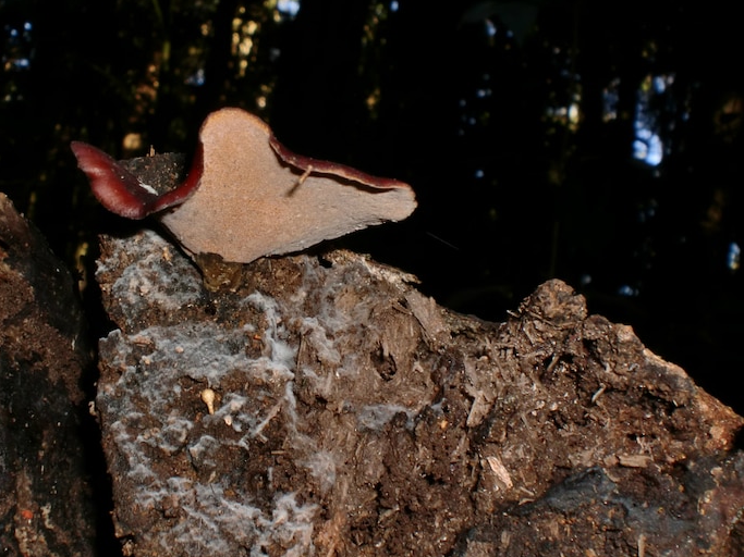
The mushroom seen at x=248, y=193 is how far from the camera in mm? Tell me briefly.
Estimated at 178 millimetres.
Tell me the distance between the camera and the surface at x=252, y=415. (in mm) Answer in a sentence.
The surface at x=252, y=415 sits about 196 millimetres away.
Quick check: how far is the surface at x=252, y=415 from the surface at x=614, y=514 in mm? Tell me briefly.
Looks like 94 millimetres.
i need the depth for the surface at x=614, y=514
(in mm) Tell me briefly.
Somewhere near 181 millimetres.
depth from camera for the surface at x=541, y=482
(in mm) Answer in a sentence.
That's 189 millimetres.
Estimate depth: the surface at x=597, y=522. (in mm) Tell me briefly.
Roughly 181 millimetres from the viewpoint.
